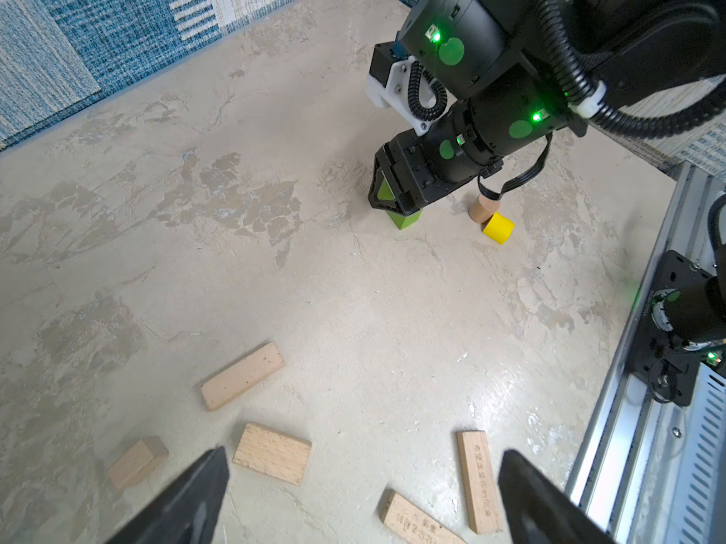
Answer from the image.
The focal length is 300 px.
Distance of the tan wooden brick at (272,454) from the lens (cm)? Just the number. 26.5
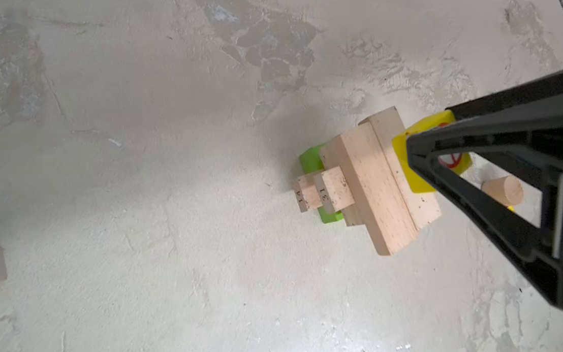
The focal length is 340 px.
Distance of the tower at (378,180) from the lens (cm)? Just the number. 20.5
